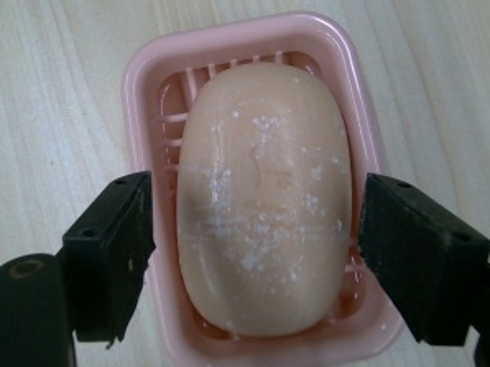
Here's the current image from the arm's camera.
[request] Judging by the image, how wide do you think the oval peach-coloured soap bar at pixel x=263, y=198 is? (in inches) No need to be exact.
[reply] 2 in
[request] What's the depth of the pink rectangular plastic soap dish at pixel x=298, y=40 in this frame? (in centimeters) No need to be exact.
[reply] 13 cm
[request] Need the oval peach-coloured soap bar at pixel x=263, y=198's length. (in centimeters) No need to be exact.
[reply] 9 cm
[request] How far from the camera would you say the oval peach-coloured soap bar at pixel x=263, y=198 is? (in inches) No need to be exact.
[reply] 4 in
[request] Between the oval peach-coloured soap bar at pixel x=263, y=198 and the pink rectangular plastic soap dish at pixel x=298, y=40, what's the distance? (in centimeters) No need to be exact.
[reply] 6 cm
